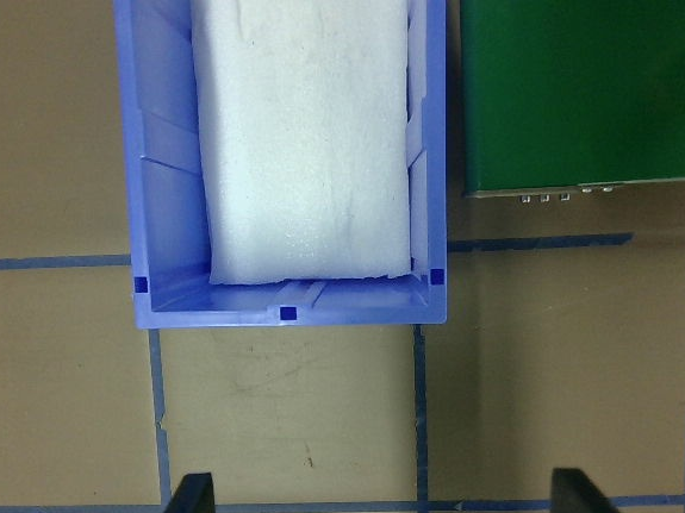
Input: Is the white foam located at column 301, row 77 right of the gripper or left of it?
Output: left
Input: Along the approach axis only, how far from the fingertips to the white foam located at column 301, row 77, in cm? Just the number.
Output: 30.0
